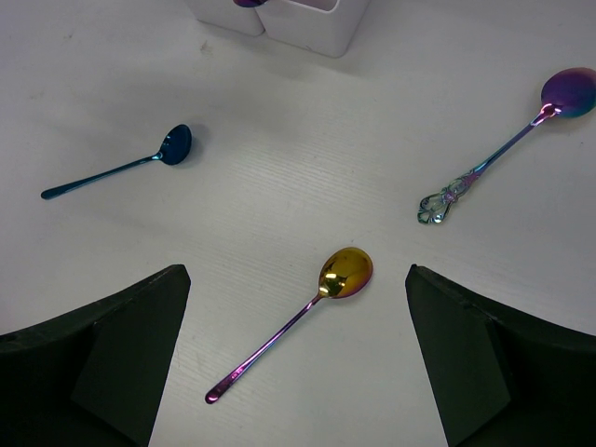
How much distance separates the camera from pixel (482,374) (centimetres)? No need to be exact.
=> I'd say 9 centimetres.
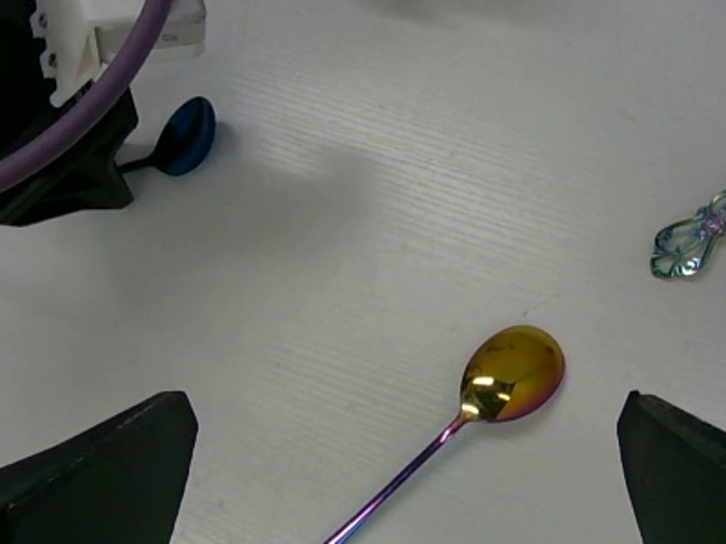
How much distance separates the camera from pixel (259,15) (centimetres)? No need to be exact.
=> I'd say 42 centimetres.
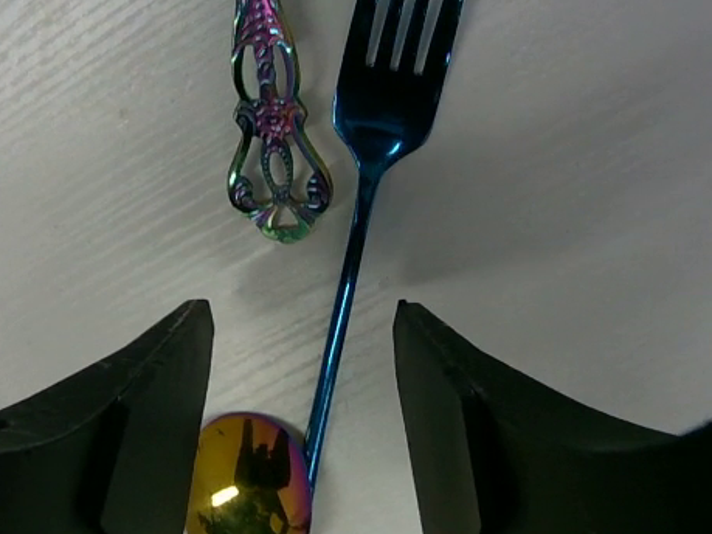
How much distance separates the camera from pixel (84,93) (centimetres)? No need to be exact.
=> I'd say 14 centimetres.
